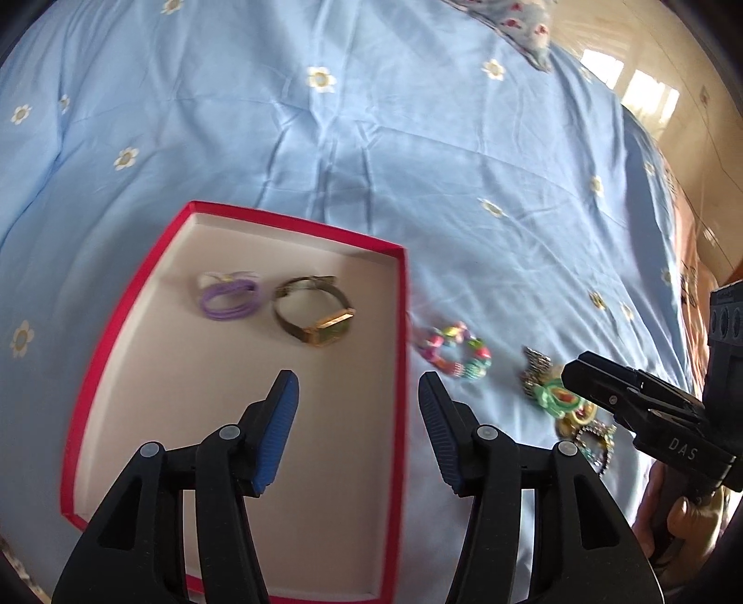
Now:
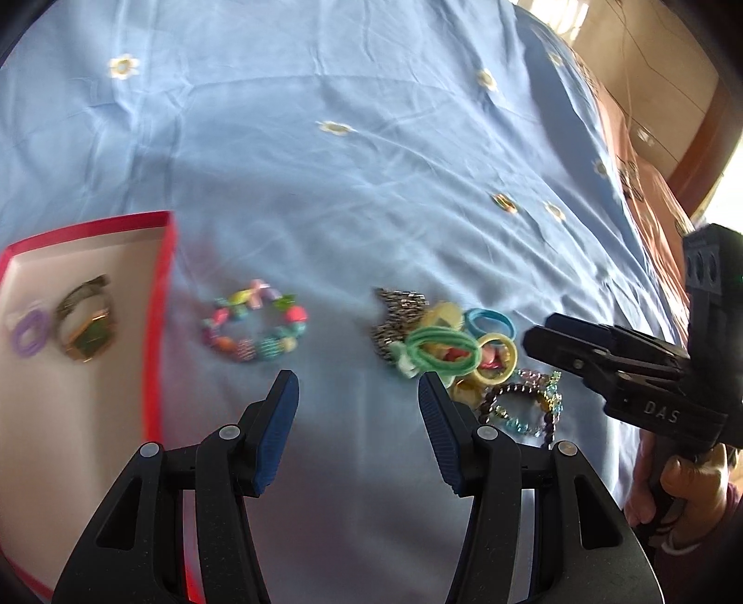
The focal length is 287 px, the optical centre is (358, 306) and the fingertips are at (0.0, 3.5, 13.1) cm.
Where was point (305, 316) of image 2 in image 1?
[489, 356]
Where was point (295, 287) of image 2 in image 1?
[481, 333]
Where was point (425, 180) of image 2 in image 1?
[551, 272]
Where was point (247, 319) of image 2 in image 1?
[454, 348]
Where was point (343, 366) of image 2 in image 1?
[508, 394]
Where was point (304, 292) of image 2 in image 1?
[487, 339]
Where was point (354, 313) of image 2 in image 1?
[513, 361]
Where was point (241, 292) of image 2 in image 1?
[451, 328]
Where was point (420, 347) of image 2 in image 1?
[551, 390]
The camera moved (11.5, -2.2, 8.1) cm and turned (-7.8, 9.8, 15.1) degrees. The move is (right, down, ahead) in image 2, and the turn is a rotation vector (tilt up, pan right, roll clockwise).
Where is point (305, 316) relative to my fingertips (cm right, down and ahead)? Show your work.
Same point in image 1: (489, 356)
Lens distortion: too large to triangulate
Depth ≈ 17.9 cm
Right of the camera = (x − centre x) × depth / focal length = (305 − 358) × 17.9 / 287 = -3.3 cm
Down from the camera = (y − centre y) × depth / focal length = (316 − 306) × 17.9 / 287 = 0.6 cm
Offset = (right, down, depth) − fingertips = (-3.3, 0.6, 17.9) − (0.0, 3.5, 13.1) = (-3.3, -2.9, 4.8) cm
Between the fingers? no
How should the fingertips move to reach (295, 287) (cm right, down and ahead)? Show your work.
Same point in image 1: (481, 333)
Lens distortion: too large to triangulate
Depth ≈ 19.3 cm
Right of the camera = (x − centre x) × depth / focal length = (295 − 358) × 19.3 / 287 = -4.2 cm
Down from the camera = (y − centre y) × depth / focal length = (287 − 306) × 19.3 / 287 = -1.3 cm
Offset = (right, down, depth) − fingertips = (-4.2, -1.3, 19.3) − (0.0, 3.5, 13.1) = (-4.2, -4.8, 6.2) cm
Between the fingers? no
